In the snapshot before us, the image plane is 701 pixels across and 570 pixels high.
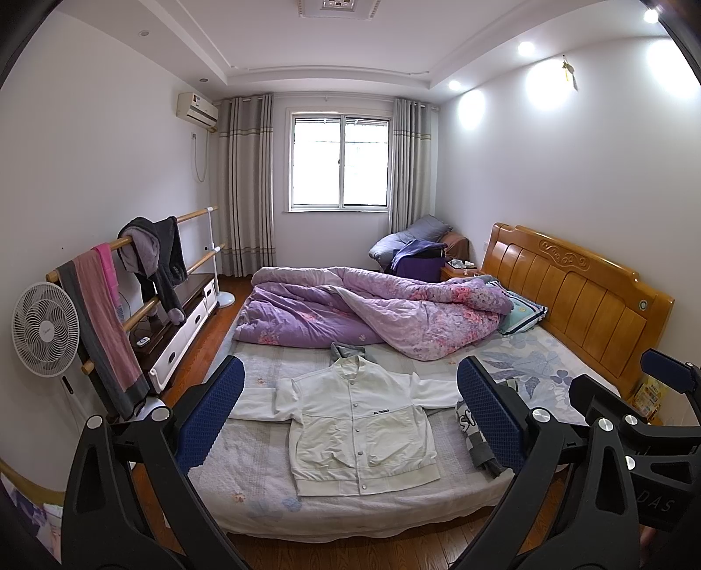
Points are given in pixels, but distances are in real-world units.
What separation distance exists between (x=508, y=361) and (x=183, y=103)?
11.280ft

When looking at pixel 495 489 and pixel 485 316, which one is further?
pixel 485 316

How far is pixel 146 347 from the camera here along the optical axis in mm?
1291

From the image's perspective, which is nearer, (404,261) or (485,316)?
(485,316)

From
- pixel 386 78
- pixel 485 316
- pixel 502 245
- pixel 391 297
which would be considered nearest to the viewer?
pixel 485 316

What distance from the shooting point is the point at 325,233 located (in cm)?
356.4

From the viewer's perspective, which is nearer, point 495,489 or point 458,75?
point 495,489

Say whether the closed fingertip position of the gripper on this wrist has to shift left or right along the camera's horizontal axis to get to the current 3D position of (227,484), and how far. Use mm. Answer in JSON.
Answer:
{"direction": "left", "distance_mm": 372}

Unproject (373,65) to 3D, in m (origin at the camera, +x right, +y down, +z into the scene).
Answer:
(0.263, -2.402, 2.251)

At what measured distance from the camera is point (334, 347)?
1.304 metres

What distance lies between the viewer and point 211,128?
2705mm

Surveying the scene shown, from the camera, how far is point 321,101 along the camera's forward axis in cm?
300.5

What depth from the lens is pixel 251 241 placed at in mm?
3396

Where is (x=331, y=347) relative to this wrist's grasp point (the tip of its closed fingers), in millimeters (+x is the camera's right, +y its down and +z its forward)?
(-88, 297, 1191)

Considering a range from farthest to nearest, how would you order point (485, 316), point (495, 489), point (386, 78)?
point (386, 78), point (485, 316), point (495, 489)

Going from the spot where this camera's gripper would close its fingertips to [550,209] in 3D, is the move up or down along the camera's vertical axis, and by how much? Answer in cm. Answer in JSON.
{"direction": "up", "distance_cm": 58.1}

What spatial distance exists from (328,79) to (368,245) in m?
2.265

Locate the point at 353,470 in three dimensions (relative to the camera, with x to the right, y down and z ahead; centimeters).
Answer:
(1.2, 58.8, 68.8)

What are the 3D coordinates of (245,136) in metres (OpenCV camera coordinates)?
(-1.343, -1.877, 2.897)

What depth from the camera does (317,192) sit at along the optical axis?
353.5 centimetres

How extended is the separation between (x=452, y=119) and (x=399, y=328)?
9.865ft

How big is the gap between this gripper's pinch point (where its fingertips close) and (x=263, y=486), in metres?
0.791

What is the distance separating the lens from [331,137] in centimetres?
329.0

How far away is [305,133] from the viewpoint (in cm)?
323.4

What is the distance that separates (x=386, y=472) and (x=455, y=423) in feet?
1.152

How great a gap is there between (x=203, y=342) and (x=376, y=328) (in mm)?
1631

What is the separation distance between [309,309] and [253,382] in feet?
1.972
